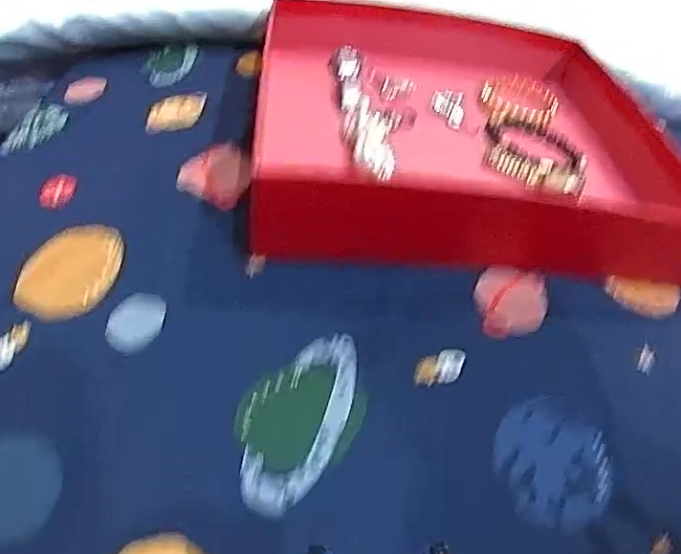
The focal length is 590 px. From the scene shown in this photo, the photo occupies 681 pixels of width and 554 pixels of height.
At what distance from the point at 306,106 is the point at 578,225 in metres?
0.189

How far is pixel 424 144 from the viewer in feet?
1.154

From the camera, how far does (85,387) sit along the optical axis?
8.18 inches

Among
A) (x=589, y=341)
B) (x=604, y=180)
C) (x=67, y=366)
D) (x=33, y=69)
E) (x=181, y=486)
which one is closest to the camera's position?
(x=181, y=486)

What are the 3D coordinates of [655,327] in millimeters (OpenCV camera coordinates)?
(158, 19, 267)

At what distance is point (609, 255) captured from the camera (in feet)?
0.890

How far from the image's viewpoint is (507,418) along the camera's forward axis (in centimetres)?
21.9

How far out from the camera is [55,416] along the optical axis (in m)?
0.197

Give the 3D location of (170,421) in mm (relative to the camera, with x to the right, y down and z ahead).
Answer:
(-62, 50, 202)

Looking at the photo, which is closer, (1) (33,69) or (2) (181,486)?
(2) (181,486)

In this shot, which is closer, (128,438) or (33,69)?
(128,438)

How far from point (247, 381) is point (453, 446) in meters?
0.081

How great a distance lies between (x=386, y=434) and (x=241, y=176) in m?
0.165

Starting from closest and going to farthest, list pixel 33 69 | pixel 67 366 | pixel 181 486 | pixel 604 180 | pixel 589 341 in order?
1. pixel 181 486
2. pixel 67 366
3. pixel 589 341
4. pixel 604 180
5. pixel 33 69

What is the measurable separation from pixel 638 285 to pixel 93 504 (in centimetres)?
27.7

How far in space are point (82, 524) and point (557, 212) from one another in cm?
22.7

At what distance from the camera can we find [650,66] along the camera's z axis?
46.5 centimetres

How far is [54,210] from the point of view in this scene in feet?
0.921

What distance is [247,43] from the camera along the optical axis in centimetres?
43.5

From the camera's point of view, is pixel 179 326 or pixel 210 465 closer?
pixel 210 465

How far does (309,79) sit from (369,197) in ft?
0.619

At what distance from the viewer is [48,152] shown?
0.320m

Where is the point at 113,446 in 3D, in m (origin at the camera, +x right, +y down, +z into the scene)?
(-0.082, 0.057, 0.192)
